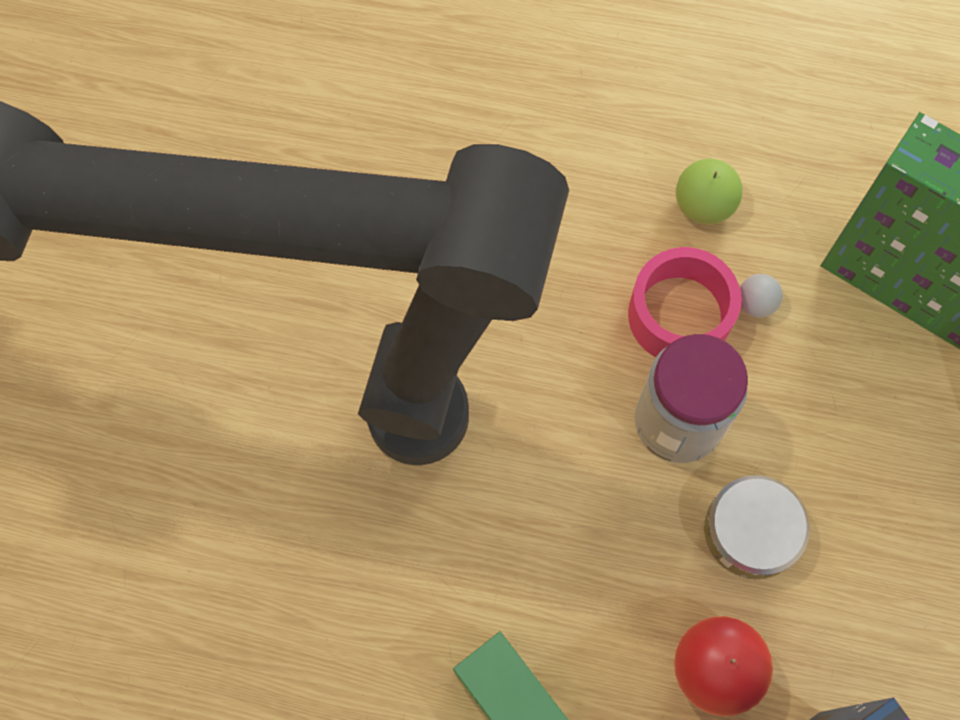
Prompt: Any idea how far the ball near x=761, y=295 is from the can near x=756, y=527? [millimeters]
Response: distance from the ball near x=761, y=295 to the can near x=756, y=527 is roughly 210mm

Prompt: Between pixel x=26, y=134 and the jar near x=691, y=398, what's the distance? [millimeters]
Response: The distance of pixel x=26, y=134 from the jar near x=691, y=398 is about 525mm.

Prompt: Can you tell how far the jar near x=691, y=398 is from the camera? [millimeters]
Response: The jar near x=691, y=398 lies at roughly 958mm from the camera.

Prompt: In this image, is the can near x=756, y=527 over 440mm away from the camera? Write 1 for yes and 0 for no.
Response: 1

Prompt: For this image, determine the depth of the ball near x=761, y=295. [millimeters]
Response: The distance between the lens and the ball near x=761, y=295 is 1083mm.

